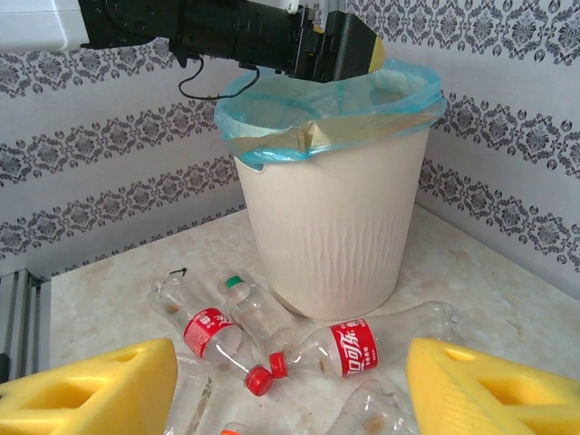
1. L/R offset to the bin at (336, 226) from the tips? I need it in millimetres.
right 52 mm
2. Please say distance from gripper finger tip until the red-label bottle at (339, 347). I need it in millimetres.
350 mm
3. You're trying to reach the green-capped bottle at (249, 304). Move left or right?
left
4. if the hand moves 200 mm straight ahead, does it still fall short of the green-capped bottle at (249, 304)
yes
